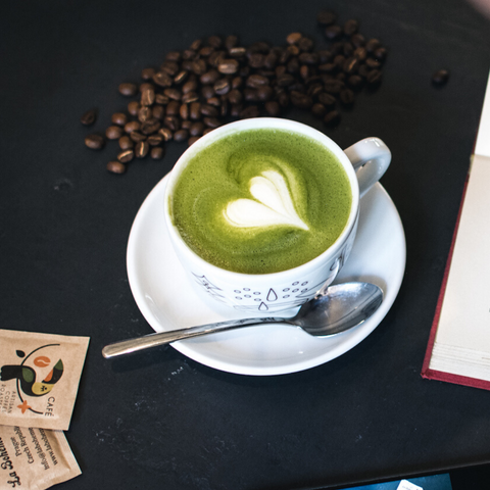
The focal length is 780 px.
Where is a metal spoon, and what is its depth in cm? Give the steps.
Position in the image: (308, 316)
Endpoints: (102, 351), (382, 300)
Apparent size = sqrt((382 - 102)**2 + (351 - 300)**2) = 285 px
True size ~ 14.1 cm
Distance = focal length * true size / apparent size = 780 * 14.1 / 285 = 38.6 cm
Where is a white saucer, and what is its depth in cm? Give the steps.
Position in the image: (261, 340)
Endpoints: (137, 301), (400, 283)
Apparent size = sqrt((400 - 137)**2 + (301 - 283)**2) = 264 px
True size ~ 13.4 cm
Distance = focal length * true size / apparent size = 780 * 13.4 / 264 = 39.6 cm
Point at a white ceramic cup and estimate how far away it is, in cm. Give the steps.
Position in the image: (303, 275)
Endpoints: (205, 295), (377, 138)
Apparent size = sqrt((377 - 205)**2 + (295 - 138)**2) = 233 px
True size ~ 10.7 cm
Distance = focal length * true size / apparent size = 780 * 10.7 / 233 = 35.8 cm
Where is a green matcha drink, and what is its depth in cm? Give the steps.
Position in the image: (261, 200)
Endpoints: (172, 210), (351, 192)
Apparent size = sqrt((351 - 172)**2 + (210 - 192)**2) = 180 px
True size ~ 8.6 cm
Distance = focal length * true size / apparent size = 780 * 8.6 / 180 = 37.3 cm
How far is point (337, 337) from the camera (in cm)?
38.1
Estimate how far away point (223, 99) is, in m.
0.484
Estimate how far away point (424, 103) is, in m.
0.487
